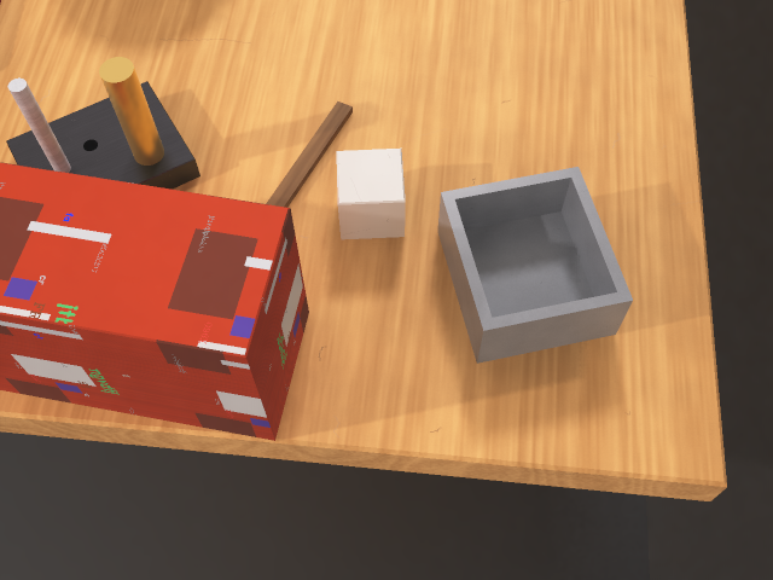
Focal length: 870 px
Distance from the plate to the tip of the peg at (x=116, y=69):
6.9 cm
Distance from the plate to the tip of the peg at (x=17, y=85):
7.0 cm
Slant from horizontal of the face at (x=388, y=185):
0°
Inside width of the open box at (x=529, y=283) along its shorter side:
6.5 cm
